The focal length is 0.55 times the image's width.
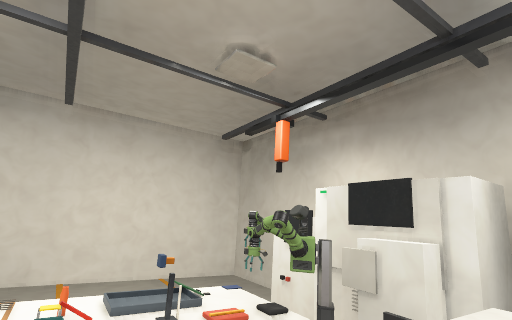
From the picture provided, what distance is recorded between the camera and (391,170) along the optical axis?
14.184ft

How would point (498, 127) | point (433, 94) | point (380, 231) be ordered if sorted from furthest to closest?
point (433, 94) > point (498, 127) > point (380, 231)

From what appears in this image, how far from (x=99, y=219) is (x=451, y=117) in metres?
6.468

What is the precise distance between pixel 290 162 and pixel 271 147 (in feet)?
2.866

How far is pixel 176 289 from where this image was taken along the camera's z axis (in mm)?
1869

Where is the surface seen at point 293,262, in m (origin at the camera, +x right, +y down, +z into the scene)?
(0.249, 0.681, 1.921)

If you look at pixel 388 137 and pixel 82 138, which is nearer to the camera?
pixel 388 137

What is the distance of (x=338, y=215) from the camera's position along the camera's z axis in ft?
10.738

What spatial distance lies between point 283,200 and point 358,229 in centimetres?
333.3

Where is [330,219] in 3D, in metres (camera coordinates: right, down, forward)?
(0.866, 0.692, 3.360)

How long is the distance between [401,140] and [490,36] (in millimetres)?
1969

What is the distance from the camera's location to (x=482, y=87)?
3.511 m

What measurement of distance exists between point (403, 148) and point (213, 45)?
10.006 ft

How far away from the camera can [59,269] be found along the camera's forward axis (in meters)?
5.525

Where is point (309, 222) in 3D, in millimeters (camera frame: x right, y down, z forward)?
(766, 895, 4138)

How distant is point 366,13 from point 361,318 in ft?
9.813

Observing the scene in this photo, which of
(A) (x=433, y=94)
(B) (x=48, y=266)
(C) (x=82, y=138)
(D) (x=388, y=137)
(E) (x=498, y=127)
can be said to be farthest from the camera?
(C) (x=82, y=138)

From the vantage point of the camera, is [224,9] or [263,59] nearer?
[224,9]

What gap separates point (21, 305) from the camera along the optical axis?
1492 mm

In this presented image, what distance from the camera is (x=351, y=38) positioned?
3459mm

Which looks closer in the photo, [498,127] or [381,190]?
[381,190]

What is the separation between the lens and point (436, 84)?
13.049ft

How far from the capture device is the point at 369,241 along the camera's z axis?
2.610 m
